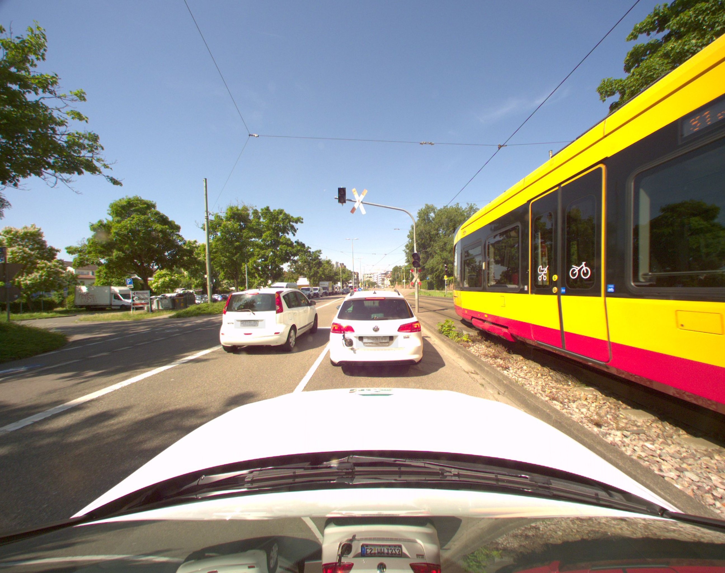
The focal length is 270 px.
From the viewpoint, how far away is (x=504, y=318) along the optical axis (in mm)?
5610

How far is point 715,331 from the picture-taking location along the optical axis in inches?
84.3

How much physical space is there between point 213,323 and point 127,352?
661 cm

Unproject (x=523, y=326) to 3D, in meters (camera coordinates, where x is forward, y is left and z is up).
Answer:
(4.96, -2.85, -0.74)

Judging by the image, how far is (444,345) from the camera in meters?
6.80

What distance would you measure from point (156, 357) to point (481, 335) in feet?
26.8

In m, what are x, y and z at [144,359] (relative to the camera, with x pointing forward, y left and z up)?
(6.15, 5.07, -1.67)

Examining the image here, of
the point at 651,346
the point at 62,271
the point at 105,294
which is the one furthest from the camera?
the point at 105,294

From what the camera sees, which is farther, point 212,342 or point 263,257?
point 263,257

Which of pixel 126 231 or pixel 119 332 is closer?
pixel 119 332

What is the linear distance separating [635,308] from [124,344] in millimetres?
12299

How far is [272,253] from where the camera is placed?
1212 inches

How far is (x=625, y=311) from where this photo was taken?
2.93m

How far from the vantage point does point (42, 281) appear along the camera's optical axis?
27391mm

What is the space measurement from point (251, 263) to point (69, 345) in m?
21.4

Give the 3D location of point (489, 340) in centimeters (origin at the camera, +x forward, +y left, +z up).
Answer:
(699, -315, -141)

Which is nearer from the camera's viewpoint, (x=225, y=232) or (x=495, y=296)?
(x=495, y=296)

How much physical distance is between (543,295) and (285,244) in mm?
33820

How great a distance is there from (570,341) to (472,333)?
3.90m

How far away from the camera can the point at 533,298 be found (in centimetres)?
457

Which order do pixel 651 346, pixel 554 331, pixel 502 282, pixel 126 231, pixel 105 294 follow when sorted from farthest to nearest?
pixel 105 294, pixel 126 231, pixel 502 282, pixel 554 331, pixel 651 346

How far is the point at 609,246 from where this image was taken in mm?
5842

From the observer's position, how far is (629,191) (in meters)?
4.26
